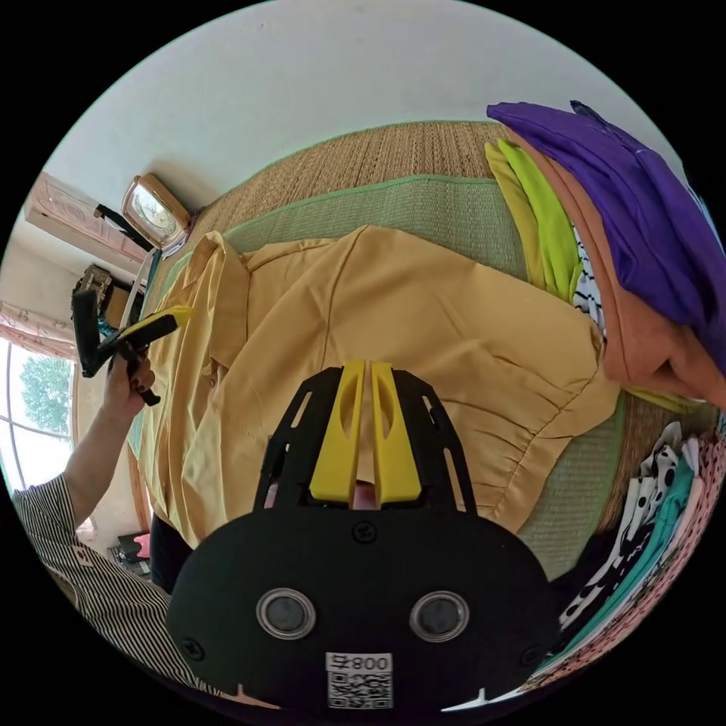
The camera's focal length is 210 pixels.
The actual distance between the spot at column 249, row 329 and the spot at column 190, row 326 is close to 18.5 cm.
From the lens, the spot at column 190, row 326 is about 31.4 cm away.
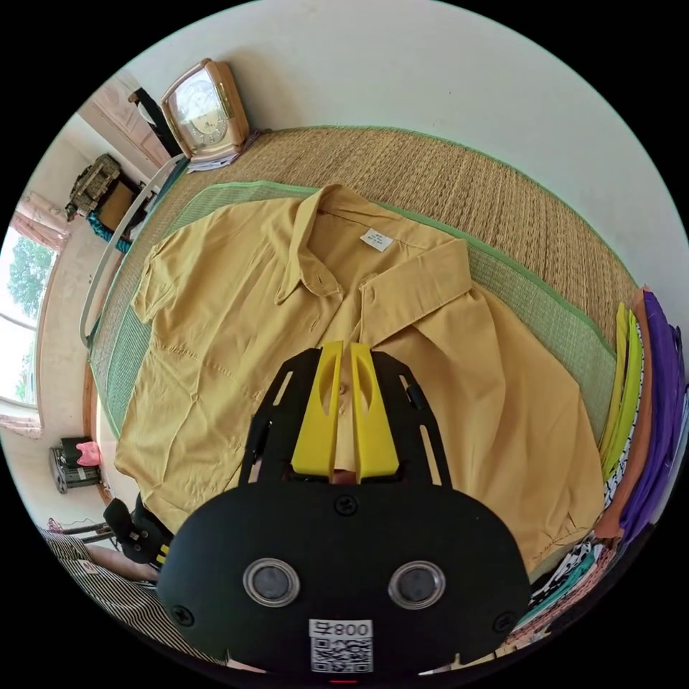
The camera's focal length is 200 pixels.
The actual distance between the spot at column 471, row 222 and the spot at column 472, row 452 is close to 27.2 cm.
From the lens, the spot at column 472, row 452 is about 15.8 cm away.
